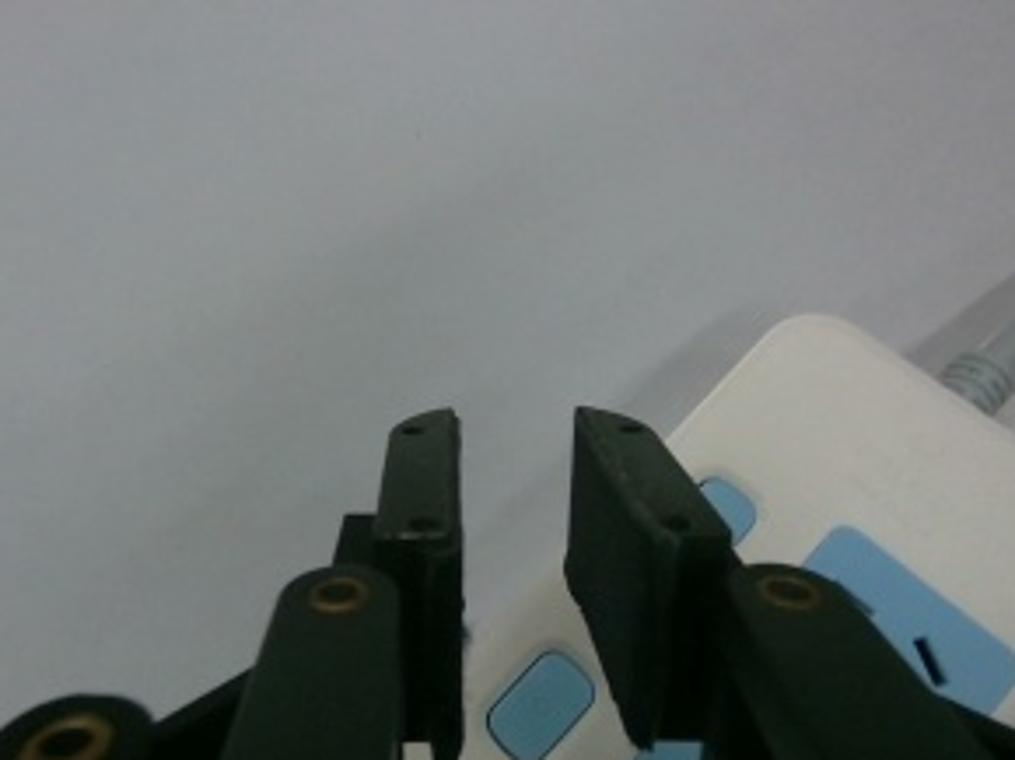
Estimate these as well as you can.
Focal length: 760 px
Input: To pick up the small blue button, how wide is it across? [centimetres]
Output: 1.2 cm
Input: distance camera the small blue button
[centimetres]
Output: 12.5 cm
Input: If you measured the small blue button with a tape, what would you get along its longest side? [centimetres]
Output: 1.8 cm
